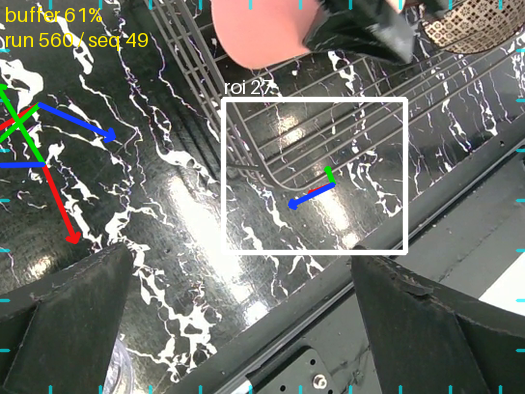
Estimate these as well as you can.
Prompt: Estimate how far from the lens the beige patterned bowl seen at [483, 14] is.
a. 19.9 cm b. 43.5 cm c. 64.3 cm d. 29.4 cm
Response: b

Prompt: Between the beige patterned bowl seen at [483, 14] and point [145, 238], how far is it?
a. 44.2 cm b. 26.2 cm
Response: a

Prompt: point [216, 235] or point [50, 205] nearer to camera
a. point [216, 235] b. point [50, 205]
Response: b

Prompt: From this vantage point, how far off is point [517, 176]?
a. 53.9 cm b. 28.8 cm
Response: a

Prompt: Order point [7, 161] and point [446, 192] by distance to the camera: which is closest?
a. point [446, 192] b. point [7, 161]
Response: b

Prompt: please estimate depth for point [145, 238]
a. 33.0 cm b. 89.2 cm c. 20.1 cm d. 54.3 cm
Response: a

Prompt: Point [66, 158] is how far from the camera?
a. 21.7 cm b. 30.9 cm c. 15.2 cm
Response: b

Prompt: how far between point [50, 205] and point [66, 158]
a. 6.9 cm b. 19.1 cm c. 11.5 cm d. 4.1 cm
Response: d

